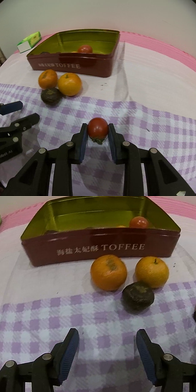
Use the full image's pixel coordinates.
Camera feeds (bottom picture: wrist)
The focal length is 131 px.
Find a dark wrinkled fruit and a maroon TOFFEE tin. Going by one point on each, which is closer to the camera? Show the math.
Dark wrinkled fruit: at (138, 296), depth ≈ 12.8 cm
Maroon TOFFEE tin: at (100, 251), depth ≈ 17.4 cm
Compare the depths: 12.8 < 17.4
Closer: dark wrinkled fruit
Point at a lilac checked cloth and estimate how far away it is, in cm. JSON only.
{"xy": [21, 323], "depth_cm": 13.3}
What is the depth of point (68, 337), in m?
0.103
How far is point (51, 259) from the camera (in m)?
0.173
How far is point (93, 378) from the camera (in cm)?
11.0
